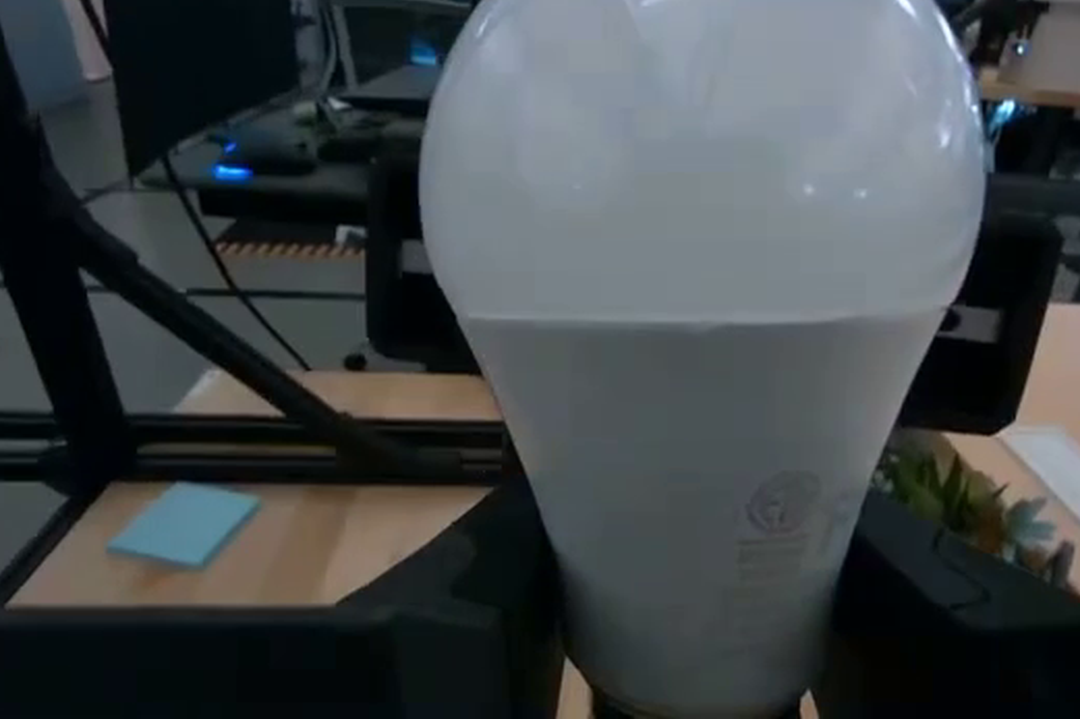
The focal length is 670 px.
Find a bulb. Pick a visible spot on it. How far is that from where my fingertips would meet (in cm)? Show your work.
Where the fingertips would meet: at (672, 462), depth ≈ 10.9 cm
Bulb: at (703, 307), depth ≈ 5.6 cm
Forward = object depth − fingertip depth = 5.6 − 10.9 = -5.3 cm
Right of the fingertips ≈ -0.3 cm
Down from the fingertips ≈ -2.2 cm
Total distance = √(forward² + right² + down²) = √((-5.3)² + (-0.3)² + (-2.2)²) = 5.7 cm
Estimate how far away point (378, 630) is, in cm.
3.7
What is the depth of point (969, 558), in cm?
6.7
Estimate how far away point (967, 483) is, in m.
0.487
